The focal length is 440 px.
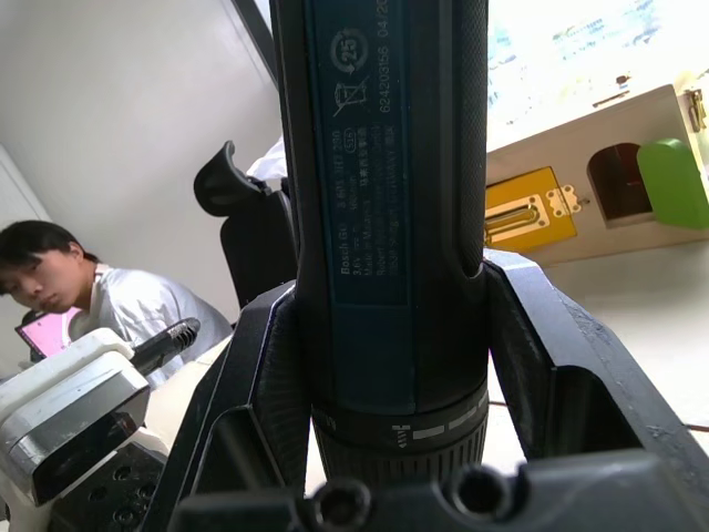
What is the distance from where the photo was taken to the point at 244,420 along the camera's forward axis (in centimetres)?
6.1

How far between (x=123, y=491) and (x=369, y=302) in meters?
0.145

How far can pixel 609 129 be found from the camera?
0.347 metres

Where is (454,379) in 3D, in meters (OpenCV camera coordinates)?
(0.018, 0.021, 0.078)

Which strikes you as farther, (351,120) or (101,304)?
(101,304)

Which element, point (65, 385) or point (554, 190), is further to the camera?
point (554, 190)

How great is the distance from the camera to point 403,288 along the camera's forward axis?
0.232 ft

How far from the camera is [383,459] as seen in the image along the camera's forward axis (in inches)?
3.27

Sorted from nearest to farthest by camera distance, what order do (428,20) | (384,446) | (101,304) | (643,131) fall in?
(428,20) < (384,446) < (643,131) < (101,304)

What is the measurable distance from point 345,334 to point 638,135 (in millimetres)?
366

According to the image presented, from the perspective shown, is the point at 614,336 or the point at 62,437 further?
the point at 62,437

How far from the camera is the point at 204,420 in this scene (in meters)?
0.060

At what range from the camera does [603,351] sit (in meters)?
0.061

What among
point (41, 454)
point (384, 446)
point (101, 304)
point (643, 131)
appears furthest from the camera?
point (101, 304)

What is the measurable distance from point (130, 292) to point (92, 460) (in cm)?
115.0

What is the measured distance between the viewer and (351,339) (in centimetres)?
7.6

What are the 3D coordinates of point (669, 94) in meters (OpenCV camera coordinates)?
(0.230, -0.125, 0.310)

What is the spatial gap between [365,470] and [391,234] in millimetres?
49

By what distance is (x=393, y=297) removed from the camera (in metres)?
0.072

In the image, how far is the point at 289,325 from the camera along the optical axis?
0.079 metres

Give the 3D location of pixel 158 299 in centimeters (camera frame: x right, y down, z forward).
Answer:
(-53.8, 9.5, 117.8)

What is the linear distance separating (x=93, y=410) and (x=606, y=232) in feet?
1.360

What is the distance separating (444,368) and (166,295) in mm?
1252
